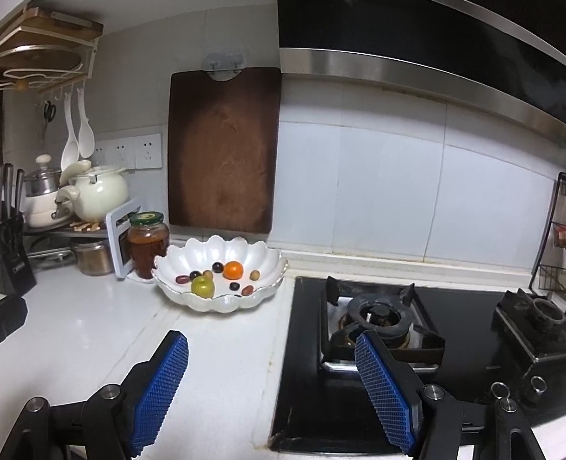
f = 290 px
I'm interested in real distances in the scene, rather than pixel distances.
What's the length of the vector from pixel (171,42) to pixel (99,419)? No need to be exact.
Best guess: 77 cm.

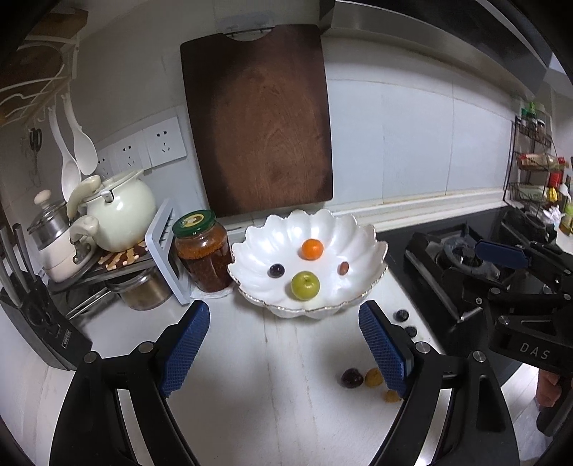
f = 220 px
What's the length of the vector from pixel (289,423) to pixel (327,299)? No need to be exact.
Best guess: 21 cm.

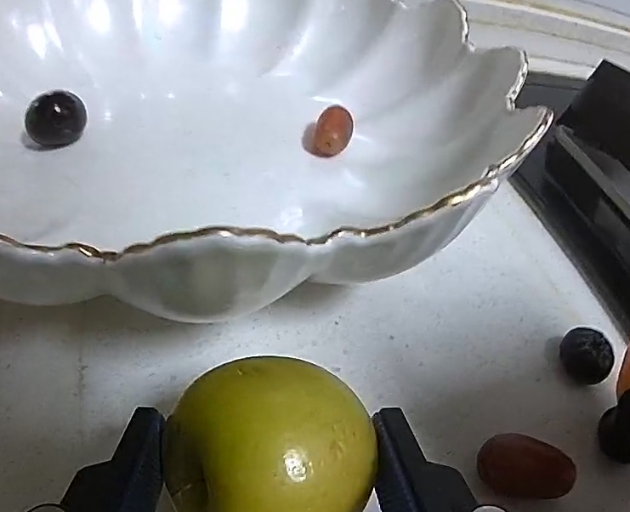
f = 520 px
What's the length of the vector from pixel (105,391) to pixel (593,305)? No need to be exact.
Best guess: 19 cm.

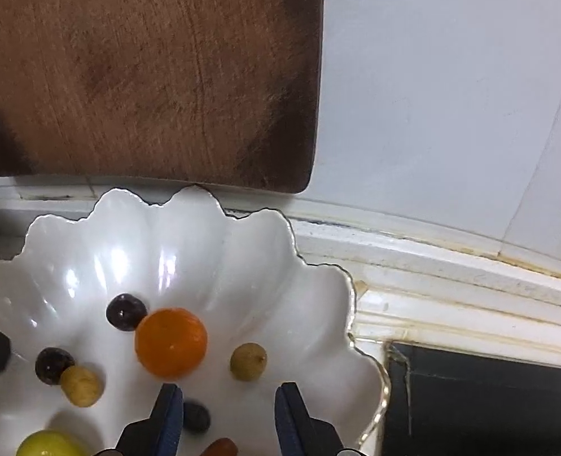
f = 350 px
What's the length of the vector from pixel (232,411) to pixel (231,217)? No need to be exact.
Best guess: 13 cm.

